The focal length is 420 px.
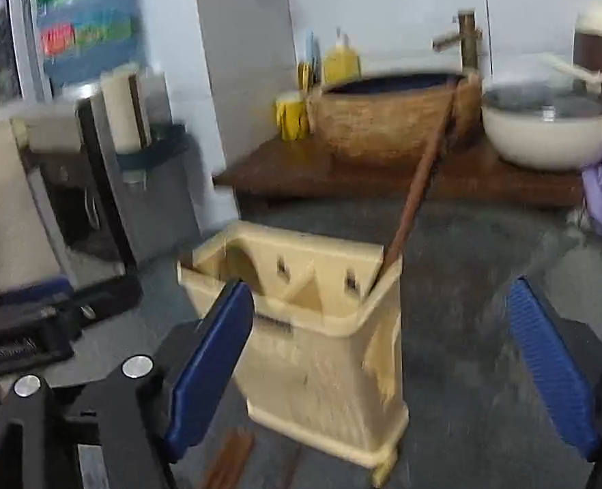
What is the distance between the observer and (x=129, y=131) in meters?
0.841

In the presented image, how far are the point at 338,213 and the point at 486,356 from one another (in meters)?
0.378

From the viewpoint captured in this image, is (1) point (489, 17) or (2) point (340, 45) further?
(2) point (340, 45)

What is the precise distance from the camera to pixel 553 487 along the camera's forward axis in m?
0.227

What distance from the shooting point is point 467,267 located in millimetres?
489

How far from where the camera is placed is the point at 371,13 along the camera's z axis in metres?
1.033

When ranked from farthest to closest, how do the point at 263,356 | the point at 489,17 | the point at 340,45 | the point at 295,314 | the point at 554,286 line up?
the point at 340,45, the point at 489,17, the point at 554,286, the point at 263,356, the point at 295,314

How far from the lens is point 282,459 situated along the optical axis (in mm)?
315

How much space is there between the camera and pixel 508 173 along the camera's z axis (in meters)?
0.682

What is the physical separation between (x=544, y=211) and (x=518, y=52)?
53.4cm

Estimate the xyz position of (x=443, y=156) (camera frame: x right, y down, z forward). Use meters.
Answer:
(0.292, -0.178, 0.812)

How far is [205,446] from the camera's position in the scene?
33.8 centimetres

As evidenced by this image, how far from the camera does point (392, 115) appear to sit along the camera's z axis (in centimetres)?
72.7

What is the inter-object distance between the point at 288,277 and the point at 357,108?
0.519 meters

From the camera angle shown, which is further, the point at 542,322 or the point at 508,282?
the point at 508,282

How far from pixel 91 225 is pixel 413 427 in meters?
0.995

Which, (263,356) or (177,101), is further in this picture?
(177,101)

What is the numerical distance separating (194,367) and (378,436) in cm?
23.8

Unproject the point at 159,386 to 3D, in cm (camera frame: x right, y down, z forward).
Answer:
(-3.1, 3.1, 8.5)

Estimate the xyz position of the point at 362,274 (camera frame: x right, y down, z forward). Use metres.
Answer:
(0.040, 0.020, 0.278)

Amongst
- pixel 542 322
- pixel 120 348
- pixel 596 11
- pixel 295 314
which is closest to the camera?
pixel 542 322

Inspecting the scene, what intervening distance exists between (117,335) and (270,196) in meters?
0.542

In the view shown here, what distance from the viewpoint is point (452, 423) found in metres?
0.309
